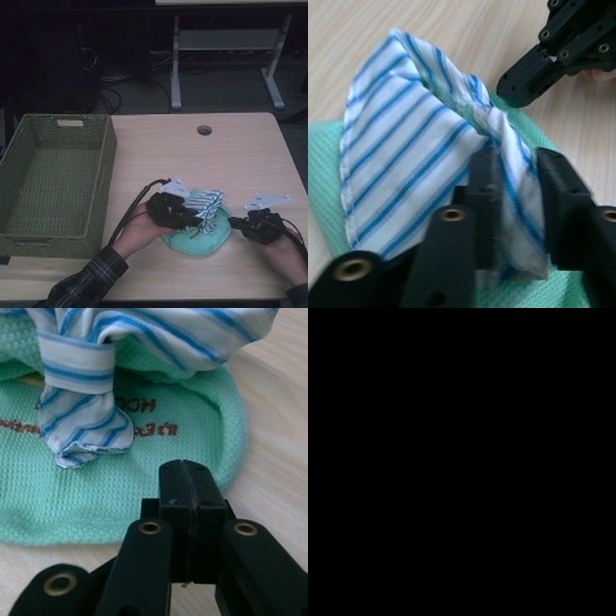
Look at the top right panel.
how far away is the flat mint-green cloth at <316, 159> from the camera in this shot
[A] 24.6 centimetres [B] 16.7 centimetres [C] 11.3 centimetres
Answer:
B
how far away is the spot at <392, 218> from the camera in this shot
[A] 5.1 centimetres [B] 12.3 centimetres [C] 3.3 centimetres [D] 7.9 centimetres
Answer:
B
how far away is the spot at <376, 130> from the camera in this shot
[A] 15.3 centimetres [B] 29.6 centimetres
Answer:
A
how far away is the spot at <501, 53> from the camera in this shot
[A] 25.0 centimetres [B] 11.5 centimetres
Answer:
A
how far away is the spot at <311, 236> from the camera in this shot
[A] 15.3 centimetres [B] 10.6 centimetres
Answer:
A
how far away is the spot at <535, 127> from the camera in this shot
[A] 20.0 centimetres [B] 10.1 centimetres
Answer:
A
